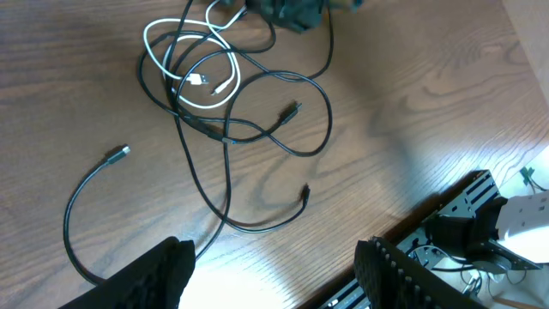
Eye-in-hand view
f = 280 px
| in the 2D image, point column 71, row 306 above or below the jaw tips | below |
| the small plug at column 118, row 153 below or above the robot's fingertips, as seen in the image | above |
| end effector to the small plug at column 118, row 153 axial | 22.4 centimeters |
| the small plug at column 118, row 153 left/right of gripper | left |
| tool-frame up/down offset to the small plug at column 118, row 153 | down 7.1 centimeters |
